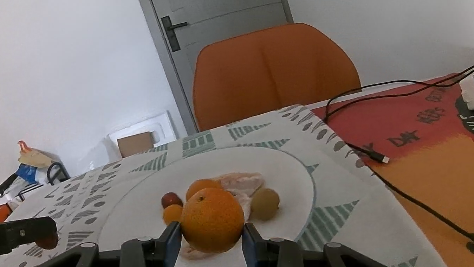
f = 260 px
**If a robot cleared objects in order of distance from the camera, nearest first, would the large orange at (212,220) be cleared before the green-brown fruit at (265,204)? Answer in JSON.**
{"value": "yes"}

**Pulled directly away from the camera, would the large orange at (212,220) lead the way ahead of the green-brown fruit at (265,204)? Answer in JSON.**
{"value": "no"}

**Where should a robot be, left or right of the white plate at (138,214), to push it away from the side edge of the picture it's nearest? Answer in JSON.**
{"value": "left"}

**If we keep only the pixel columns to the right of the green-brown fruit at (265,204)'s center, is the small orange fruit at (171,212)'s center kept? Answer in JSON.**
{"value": "no"}

